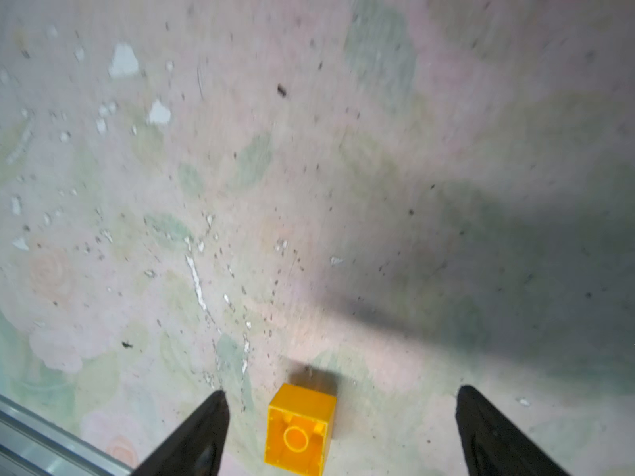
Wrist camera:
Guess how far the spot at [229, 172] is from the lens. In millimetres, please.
154 mm
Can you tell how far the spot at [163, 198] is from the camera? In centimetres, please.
16.8 cm
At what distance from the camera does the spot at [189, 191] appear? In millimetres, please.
163 mm
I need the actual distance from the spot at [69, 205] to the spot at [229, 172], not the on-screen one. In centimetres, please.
11.8 cm
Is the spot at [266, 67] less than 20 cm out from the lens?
Yes
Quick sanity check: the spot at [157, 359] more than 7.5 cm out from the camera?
Yes
